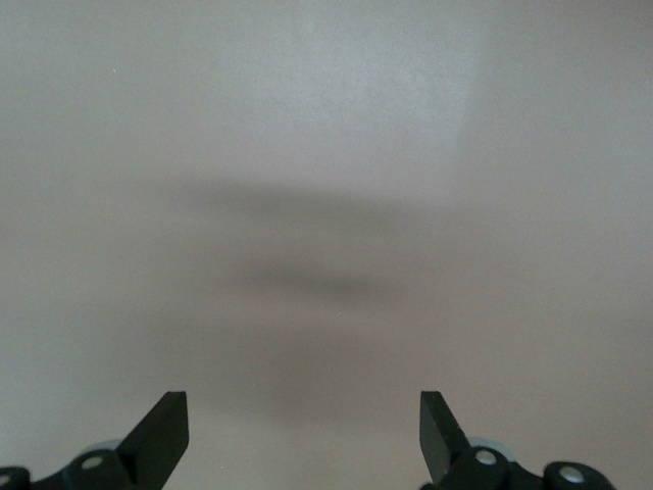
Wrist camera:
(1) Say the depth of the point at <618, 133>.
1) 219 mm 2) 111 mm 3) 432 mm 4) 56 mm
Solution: 3
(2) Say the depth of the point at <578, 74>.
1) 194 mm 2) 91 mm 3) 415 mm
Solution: 3
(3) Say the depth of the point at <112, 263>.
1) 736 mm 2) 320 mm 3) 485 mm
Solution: 3
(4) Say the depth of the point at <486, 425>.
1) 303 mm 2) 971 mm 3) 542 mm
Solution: 3
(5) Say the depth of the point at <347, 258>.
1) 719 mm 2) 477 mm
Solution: 2
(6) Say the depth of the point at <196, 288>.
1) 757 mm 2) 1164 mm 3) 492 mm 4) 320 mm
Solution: 3
